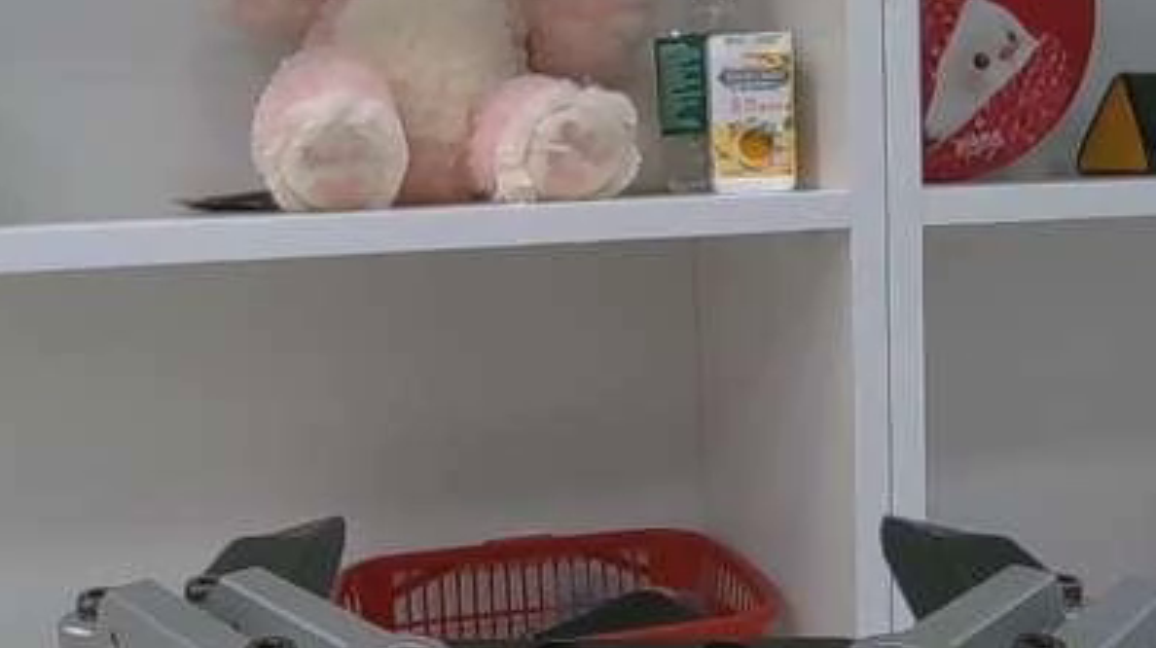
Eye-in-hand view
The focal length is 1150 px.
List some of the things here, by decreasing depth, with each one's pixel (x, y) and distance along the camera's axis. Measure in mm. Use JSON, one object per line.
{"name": "red plastic basket", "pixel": [515, 588], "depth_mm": 767}
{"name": "yellow white juice carton", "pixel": [751, 77], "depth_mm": 568}

